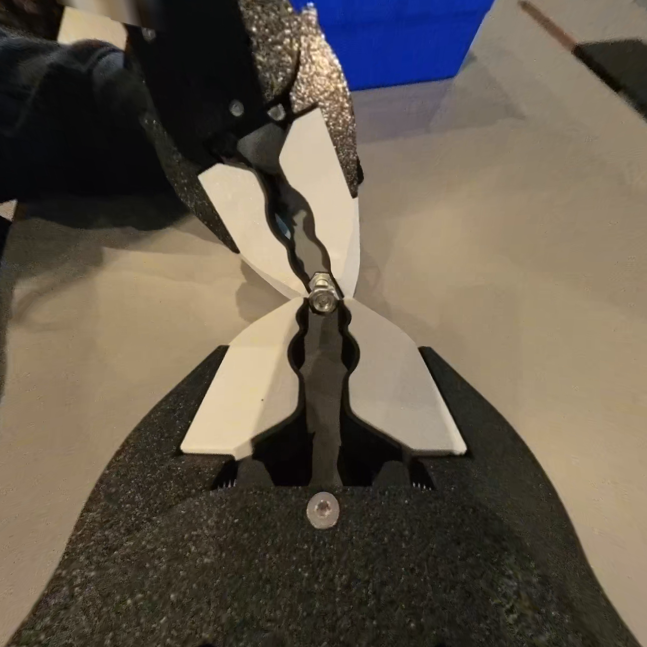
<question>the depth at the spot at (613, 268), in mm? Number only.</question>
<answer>204</answer>
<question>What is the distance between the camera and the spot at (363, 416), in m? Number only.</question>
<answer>0.069</answer>
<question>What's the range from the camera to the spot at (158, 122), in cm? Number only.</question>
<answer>12.4</answer>
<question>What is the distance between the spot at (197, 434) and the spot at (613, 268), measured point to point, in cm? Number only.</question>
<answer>29.2</answer>
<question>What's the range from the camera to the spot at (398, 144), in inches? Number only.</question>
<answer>9.9</answer>
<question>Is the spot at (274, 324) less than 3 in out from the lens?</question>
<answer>no</answer>
